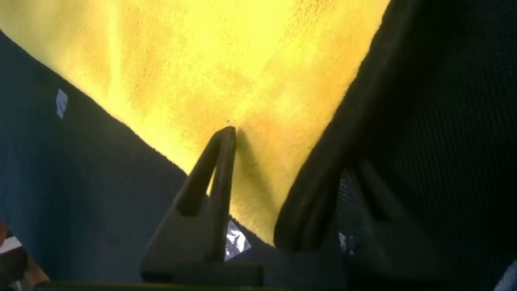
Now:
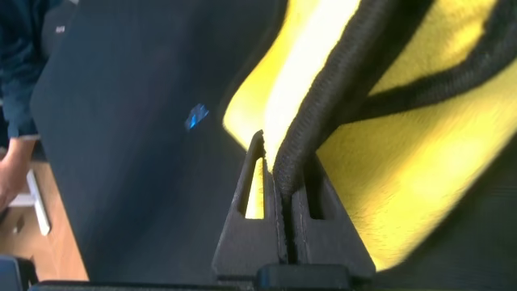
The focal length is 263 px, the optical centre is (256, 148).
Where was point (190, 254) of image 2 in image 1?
[104, 232]
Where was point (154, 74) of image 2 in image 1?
[12, 75]
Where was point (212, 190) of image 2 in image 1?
[96, 168]
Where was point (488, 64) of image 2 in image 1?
out of view
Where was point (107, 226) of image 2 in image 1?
[45, 234]
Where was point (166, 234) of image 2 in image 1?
[83, 223]
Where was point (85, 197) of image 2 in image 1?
[19, 216]
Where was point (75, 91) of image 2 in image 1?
out of view
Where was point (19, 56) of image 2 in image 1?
out of view
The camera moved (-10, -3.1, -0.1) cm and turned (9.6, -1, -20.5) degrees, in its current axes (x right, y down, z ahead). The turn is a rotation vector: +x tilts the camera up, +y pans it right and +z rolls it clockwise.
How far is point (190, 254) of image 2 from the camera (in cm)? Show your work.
Match in image 1: (104, 232)
Lens distortion: small
With the camera's turn undone = (104, 232) rotated by (-9.6, 1, 20.5) degrees = (74, 219)
Parallax in x = 74 − 190 = -116 px
Pixels from centre = 74 − 256 = -182 px
Depth = (focal length × move right − pixels from centre × move ahead) ÷ parallax = (263 × (-10) − (-182) × (-0.1)) ÷ (-116) = (-2630 − 18.2) ÷ (-116) = -2648.2 ÷ (-116) = 22.8 cm
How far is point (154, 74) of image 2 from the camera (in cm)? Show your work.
Match in image 1: (12, 75)
Lens distortion: small
With the camera's turn undone = (12, 75) rotated by (-9.6, 1, 20.5) degrees = (64, 47)
Parallax in x = 64 − 154 = -90 px
Pixels from centre = 64 − 256 = -192 px
Depth = (focal length × move right − pixels from centre × move ahead) ÷ parallax = (263 × (-10) − (-192) × (-0.1)) ÷ (-90) = (-2630 − 19.2) ÷ (-90) = -2649.2 ÷ (-90) = 29.4 cm
